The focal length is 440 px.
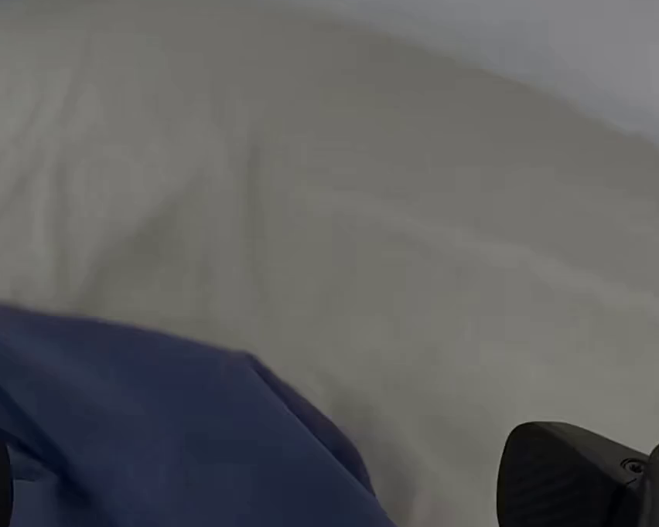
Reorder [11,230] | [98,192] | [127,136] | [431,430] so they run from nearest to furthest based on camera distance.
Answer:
[431,430] → [11,230] → [98,192] → [127,136]

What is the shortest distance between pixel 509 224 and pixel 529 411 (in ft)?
0.573

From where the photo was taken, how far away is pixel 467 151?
0.443 meters

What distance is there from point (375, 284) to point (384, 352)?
52 mm

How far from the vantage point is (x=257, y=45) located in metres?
0.532

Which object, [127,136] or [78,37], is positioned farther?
[78,37]

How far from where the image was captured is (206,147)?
36.6cm

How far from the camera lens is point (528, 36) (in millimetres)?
821

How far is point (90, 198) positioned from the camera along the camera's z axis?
30.1cm

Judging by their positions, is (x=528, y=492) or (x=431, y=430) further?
(x=431, y=430)

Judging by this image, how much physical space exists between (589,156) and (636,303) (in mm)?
251

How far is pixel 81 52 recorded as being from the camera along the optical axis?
17.69 inches

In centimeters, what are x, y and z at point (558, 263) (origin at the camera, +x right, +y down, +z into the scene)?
(19.9, 0.4, 35.4)

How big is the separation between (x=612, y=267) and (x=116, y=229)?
0.430m

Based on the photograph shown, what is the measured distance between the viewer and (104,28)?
50.4 centimetres

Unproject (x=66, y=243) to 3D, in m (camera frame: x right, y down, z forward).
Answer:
(-0.183, -0.011, 0.271)

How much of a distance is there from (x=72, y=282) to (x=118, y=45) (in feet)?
1.251

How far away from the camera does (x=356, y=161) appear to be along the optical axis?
39.0 centimetres

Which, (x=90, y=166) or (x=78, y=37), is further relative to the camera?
(x=78, y=37)

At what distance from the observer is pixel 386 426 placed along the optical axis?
23.9cm

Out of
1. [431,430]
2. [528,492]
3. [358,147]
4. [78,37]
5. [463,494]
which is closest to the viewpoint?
[528,492]

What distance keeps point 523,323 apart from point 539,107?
1.388 feet

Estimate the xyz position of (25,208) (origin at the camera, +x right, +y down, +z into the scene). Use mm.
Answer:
(-233, -39, 281)
